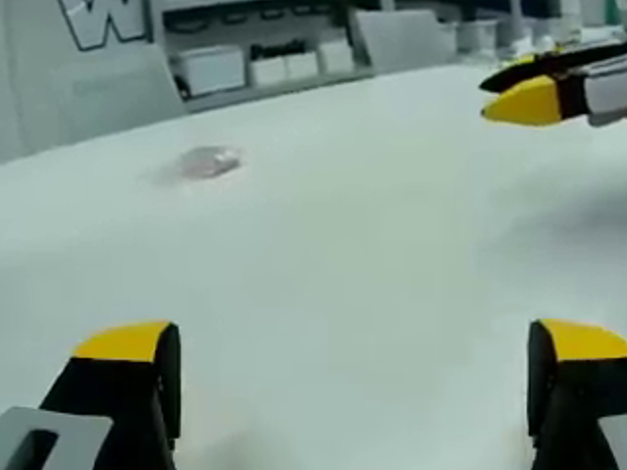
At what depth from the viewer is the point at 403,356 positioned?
0.544 feet

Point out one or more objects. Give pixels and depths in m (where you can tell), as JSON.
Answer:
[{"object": "small clear resealable bag", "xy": [213, 160]}, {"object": "white table", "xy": [382, 242], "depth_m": 0.262}]

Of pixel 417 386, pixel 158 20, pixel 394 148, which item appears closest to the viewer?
pixel 417 386

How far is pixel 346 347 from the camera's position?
17.9cm

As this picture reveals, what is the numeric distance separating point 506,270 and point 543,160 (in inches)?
7.79

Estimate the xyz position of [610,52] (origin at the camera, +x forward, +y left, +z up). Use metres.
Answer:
(0.220, -0.212, 0.120)

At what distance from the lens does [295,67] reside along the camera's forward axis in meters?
2.70

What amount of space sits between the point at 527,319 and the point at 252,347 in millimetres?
123

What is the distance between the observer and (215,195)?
407mm

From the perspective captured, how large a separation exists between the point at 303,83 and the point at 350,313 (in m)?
2.62

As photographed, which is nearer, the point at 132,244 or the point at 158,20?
the point at 132,244

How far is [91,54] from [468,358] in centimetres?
292.5

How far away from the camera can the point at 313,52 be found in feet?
9.08

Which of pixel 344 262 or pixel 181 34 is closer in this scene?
pixel 344 262

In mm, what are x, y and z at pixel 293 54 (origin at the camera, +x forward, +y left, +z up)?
(2815, 158, 1297)

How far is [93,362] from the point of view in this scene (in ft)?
0.30

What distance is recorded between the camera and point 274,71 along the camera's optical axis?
2645mm

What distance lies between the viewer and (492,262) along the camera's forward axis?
214mm
